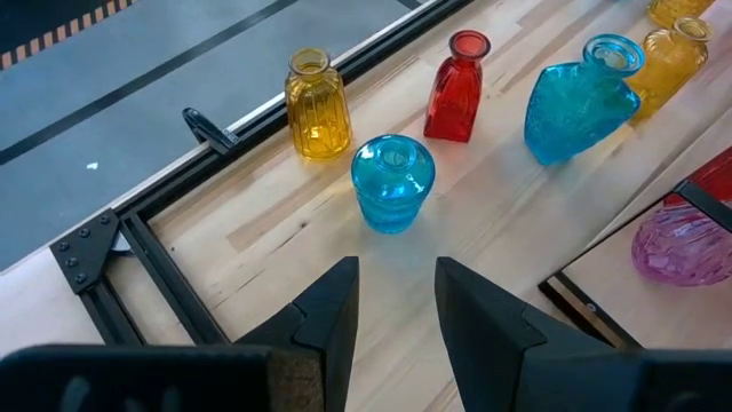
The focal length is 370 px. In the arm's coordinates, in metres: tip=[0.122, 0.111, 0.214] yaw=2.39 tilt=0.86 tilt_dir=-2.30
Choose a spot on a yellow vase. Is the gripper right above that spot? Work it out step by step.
Yellow vase: at (318, 119)
Where the gripper would land: (388, 365)
Error right in the image ~ -0.064 m
Error up in the image ~ 0.210 m
Image right, in the arm's axes = (cos(yaw), sin(yaw)) = (cos(2.39), sin(2.39)) = (-0.731, 0.683)
Image up, in the arm's axes = (-sin(yaw), cos(yaw)) = (-0.683, -0.731)
Move = error right * image right + error up * image up = -0.064 * (-0.731, 0.683) + 0.210 * (-0.683, -0.731) = (-0.097, -0.197) m
New position = tip + move = (0.122, 0.111) + (-0.097, -0.197) = (0.025, -0.086) m
Length of the move = sqrt((-0.097)**2 + (-0.197)**2) = 0.220 m
Lined up (within 0.02 m)? 0.220 >= 0.02, so no
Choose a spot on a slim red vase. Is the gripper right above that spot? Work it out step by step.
Slim red vase: at (459, 80)
Where the gripper would land: (388, 365)
Error right in the image ~ 0.071 m
Error up in the image ~ 0.243 m
Image right, in the arm's axes = (cos(yaw), sin(yaw)) = (cos(2.39), sin(2.39)) = (-0.731, 0.683)
Image up, in the arm's axes = (-sin(yaw), cos(yaw)) = (-0.683, -0.731)
Move = error right * image right + error up * image up = 0.071 * (-0.731, 0.683) + 0.243 * (-0.683, -0.731) = (-0.218, -0.129) m
New position = tip + move = (0.122, 0.111) + (-0.218, -0.129) = (-0.096, -0.018) m
Length of the move = sqrt((-0.218)**2 + (-0.129)**2) = 0.253 m
Lined up (within 0.02 m)? 0.253 >= 0.02, so no
